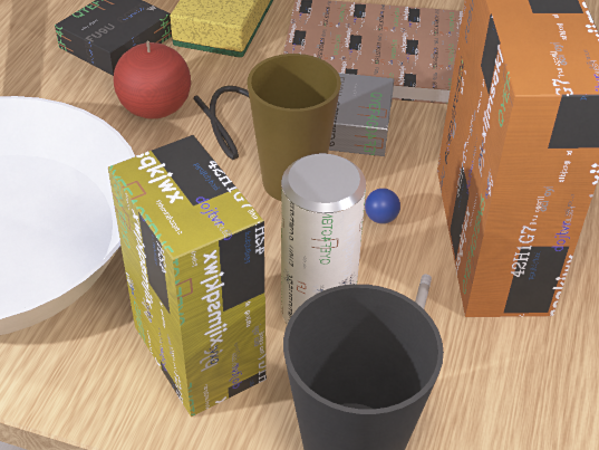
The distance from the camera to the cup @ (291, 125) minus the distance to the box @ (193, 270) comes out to 167 millimetres.
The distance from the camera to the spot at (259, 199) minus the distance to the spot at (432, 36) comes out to -132 millimetres.
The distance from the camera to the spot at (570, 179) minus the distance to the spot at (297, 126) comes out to -107 millimetres.
